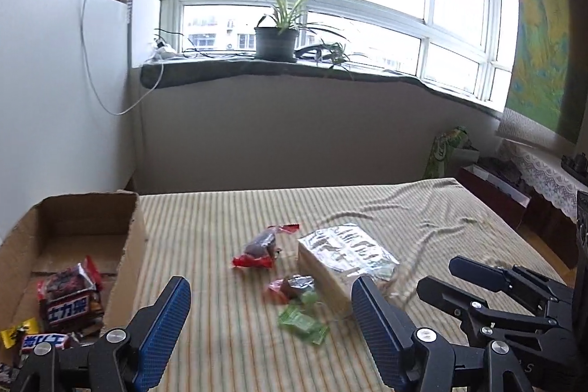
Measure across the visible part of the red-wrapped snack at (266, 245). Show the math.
Actual size ≈ 3.0 cm
Edge pixels: (256, 235), (276, 255)
Size in pixels = √((276 − 256)² + (255 − 235)²) = 28 px
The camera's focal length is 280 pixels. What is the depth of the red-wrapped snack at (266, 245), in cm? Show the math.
Depth = focal length × actual size / size in pixels = 280 × 3.0 / 28 = 30.0 cm
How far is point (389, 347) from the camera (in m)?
0.074
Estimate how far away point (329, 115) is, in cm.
82.3
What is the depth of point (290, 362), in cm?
21.1
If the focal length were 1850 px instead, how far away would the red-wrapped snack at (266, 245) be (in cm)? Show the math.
Depth = focal length × actual size / size in pixels = 1850 × 3.0 / 28 = 198.2 cm
